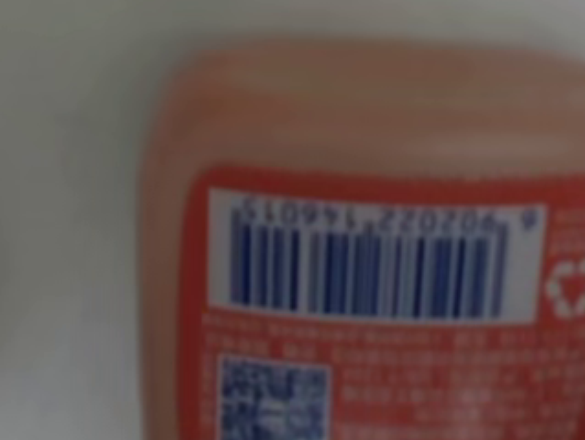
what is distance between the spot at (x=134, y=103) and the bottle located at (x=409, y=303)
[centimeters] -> 4.7 cm.
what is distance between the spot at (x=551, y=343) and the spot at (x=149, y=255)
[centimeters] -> 3.9 cm.
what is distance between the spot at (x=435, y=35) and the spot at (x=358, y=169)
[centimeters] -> 3.6 cm.
